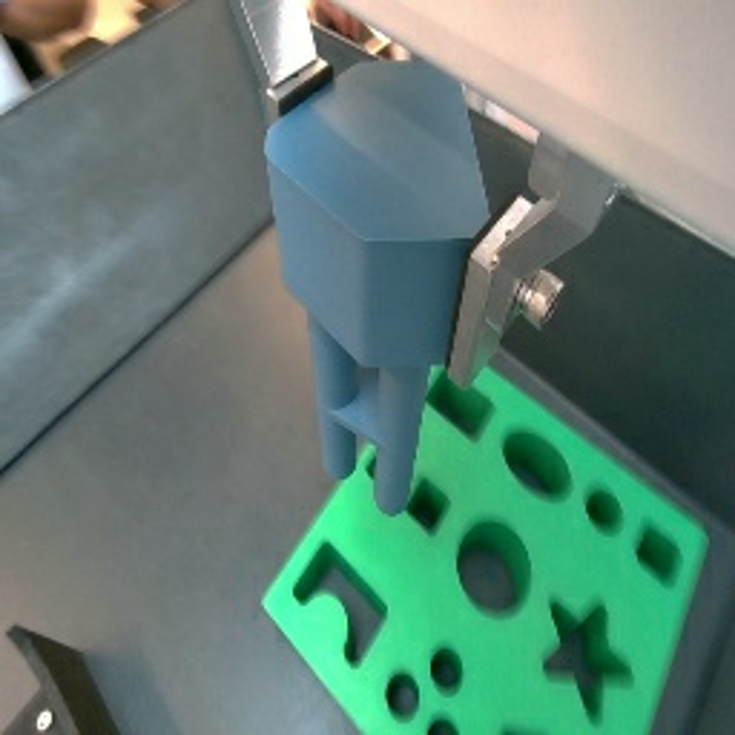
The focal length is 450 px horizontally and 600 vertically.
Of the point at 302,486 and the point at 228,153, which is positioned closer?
the point at 302,486

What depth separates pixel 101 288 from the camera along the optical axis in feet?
1.545

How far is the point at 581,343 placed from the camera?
386 mm

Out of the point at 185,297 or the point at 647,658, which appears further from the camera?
the point at 185,297

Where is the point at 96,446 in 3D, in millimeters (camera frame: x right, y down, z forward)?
(-264, 60, 446)

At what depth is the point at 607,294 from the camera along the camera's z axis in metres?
0.346

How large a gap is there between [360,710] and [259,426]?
0.729 feet

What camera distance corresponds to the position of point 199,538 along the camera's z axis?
400mm

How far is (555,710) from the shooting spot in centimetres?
28.4

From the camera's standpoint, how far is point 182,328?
19.92 inches

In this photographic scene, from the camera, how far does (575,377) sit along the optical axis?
0.410m

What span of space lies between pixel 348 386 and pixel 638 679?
254 millimetres

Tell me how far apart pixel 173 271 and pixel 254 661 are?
0.331m

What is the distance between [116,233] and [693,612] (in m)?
0.591

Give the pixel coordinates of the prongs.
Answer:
(374, 440)

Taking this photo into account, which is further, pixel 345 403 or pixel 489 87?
pixel 345 403

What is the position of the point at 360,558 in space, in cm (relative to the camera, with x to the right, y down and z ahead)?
(0.1, 10.7, 33.4)

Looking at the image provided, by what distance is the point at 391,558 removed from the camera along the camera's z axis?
0.333 metres
